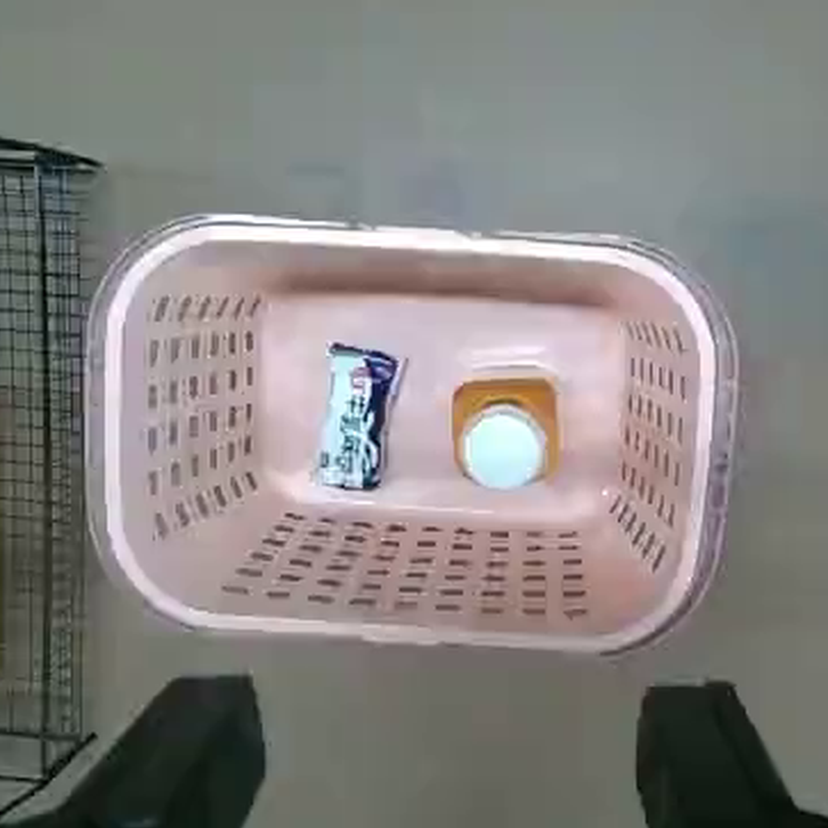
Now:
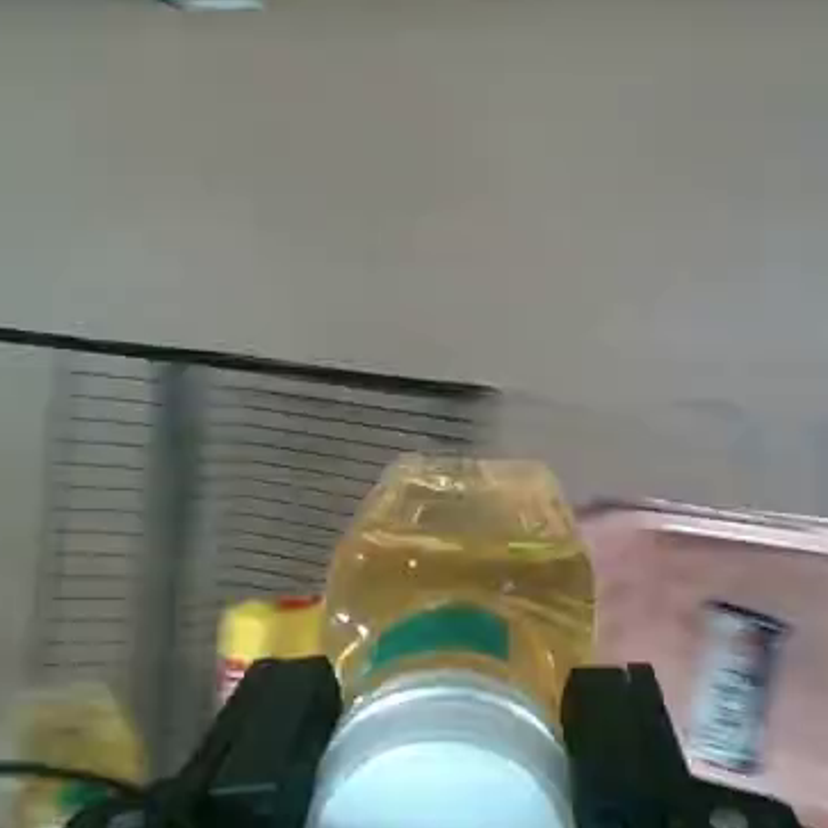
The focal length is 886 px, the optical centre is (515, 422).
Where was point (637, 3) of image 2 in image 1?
out of view
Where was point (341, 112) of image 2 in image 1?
out of view
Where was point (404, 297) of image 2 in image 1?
out of view
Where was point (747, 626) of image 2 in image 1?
[360, 362]
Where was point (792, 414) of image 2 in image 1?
[384, 166]
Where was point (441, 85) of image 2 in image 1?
out of view
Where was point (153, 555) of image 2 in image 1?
out of view
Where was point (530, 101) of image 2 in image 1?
out of view
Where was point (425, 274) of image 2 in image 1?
out of view
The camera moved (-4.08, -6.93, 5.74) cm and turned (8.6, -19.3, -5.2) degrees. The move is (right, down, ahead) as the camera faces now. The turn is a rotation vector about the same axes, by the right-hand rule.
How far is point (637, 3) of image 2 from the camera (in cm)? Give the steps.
In image 1: out of view, so can't triangulate
Depth by eye: about 54.6 cm
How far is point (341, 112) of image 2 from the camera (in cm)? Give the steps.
In image 1: out of view, so can't triangulate
Depth by eye: about 61.8 cm
